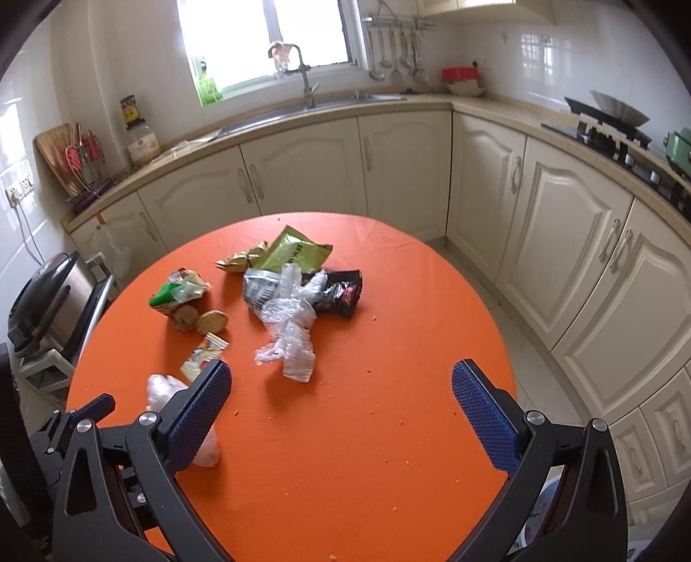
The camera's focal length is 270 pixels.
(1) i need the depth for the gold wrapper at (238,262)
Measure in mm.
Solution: 315 millimetres
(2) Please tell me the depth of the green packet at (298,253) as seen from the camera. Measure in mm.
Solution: 302 millimetres
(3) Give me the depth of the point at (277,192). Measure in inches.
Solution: 36.1 inches
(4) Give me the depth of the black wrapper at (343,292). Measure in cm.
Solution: 26.0 centimetres
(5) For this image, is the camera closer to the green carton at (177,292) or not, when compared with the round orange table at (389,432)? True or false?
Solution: False
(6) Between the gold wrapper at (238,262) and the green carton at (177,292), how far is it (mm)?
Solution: 92 millimetres
